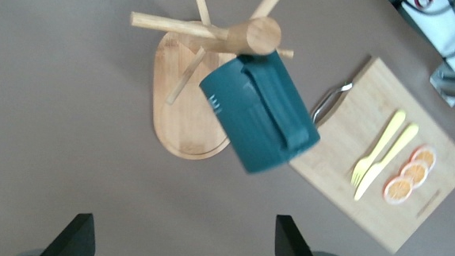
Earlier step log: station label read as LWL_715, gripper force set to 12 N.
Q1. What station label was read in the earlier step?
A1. LWL_715

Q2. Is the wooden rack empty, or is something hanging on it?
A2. Something is hanging on it.

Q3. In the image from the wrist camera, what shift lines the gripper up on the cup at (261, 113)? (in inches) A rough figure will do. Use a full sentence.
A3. Aiming the tool tip at the cup at (261, 113) without moving forward requires 2 inches to the right and 2 inches up.

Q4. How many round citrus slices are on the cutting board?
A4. There are three citrus slices.

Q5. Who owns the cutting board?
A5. The photo can't show who owns the cutting board.

